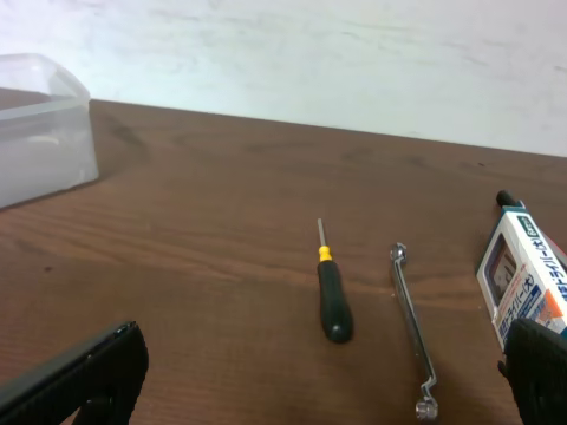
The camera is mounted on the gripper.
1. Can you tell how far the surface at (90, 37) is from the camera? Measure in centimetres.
60.0 centimetres.
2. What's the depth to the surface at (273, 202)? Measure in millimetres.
434 millimetres.
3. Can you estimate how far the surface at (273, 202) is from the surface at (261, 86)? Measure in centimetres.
24.6 centimetres.
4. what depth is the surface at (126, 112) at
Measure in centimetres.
61.7 centimetres.
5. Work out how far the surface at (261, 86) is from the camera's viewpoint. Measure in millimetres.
596 millimetres.
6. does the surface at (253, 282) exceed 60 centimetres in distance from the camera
No.
